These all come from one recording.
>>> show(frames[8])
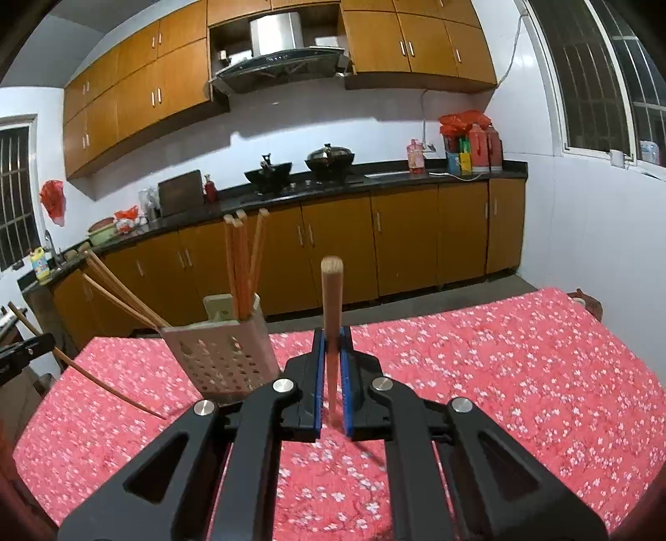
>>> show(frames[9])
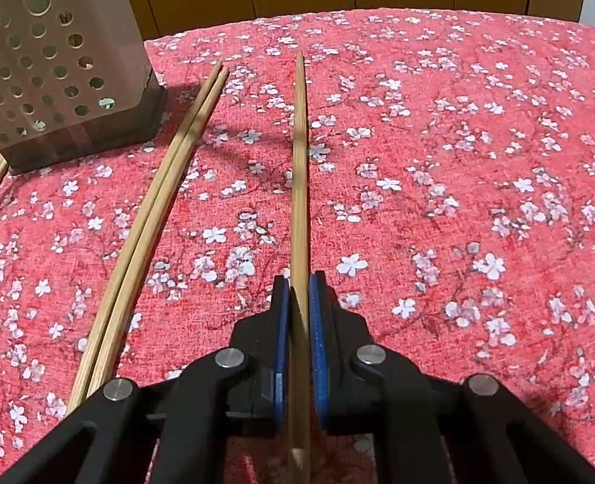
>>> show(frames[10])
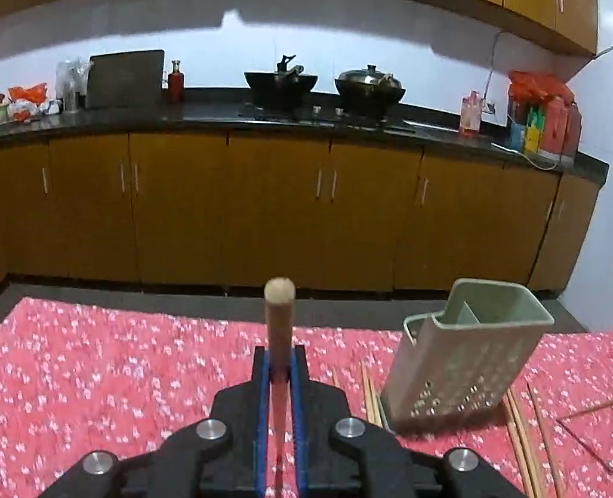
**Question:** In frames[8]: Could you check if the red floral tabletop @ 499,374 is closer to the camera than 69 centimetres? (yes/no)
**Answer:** yes

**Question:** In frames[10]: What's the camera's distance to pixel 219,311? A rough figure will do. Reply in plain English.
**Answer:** 151 centimetres.

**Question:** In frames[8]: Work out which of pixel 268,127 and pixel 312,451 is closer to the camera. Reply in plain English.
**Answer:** Pixel 312,451 is nearer.

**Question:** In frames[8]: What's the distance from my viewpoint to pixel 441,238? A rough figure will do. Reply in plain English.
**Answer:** It's 151 centimetres away.

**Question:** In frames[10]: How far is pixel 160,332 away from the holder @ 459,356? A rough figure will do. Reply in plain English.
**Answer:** About 34 centimetres apart.

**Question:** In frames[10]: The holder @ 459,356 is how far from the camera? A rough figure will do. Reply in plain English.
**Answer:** Estimated at 28 centimetres.

